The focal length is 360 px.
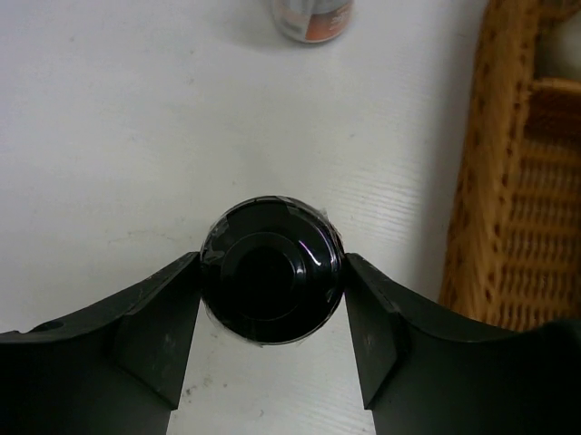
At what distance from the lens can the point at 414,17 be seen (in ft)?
0.886

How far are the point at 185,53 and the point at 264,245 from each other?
21.7cm

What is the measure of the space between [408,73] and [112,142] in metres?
0.231

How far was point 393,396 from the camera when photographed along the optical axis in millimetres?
80

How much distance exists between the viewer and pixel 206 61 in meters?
0.273

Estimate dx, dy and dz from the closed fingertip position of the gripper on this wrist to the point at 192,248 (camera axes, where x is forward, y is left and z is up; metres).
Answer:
(0.109, 0.062, -0.003)

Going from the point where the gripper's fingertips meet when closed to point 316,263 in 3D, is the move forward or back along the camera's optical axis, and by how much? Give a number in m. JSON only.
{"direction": "back", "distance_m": 0.022}

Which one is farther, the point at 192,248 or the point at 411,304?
the point at 192,248

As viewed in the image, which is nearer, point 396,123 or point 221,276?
point 221,276

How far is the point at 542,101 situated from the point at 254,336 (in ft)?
0.713

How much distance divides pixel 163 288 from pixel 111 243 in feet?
0.601

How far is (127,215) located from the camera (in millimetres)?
263

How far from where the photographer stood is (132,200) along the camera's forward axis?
26.4 cm

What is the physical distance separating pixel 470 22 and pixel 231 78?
0.616ft

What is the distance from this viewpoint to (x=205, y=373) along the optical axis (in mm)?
249

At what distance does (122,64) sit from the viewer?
0.276m

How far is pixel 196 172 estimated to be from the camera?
0.265m

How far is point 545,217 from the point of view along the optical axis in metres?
0.243

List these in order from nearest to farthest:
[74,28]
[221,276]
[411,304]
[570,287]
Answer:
1. [411,304]
2. [221,276]
3. [570,287]
4. [74,28]

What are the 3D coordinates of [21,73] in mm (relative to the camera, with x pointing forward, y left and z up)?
(278, 209, 118)

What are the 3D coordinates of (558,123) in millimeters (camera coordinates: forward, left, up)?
(230, -180, 65)

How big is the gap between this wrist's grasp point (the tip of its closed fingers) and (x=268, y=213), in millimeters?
26

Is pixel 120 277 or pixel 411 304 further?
pixel 120 277

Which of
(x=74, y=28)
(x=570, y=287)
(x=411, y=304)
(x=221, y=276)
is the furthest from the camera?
(x=74, y=28)

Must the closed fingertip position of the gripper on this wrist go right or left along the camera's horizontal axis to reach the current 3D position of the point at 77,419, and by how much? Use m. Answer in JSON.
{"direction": "left", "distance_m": 0.035}

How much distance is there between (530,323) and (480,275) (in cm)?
8.5

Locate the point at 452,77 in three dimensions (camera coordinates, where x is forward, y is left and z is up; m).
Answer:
(0.264, -0.127, 0.109)
